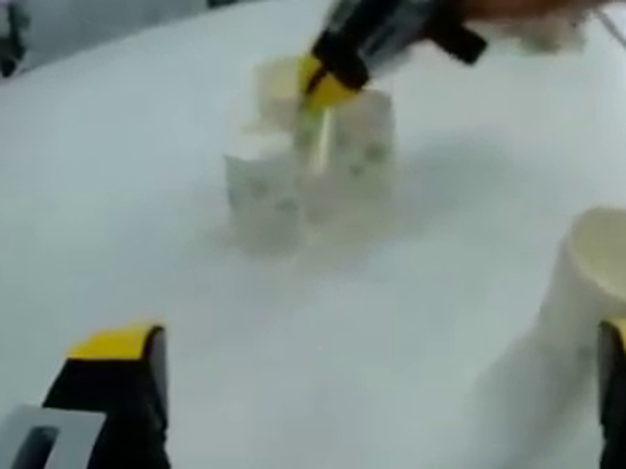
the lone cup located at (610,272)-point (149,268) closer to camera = lone cup located at (610,272)
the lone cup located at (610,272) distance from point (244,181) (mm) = 237
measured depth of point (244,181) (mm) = 280
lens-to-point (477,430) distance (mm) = 203
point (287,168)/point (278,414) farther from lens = point (287,168)
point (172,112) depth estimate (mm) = 513
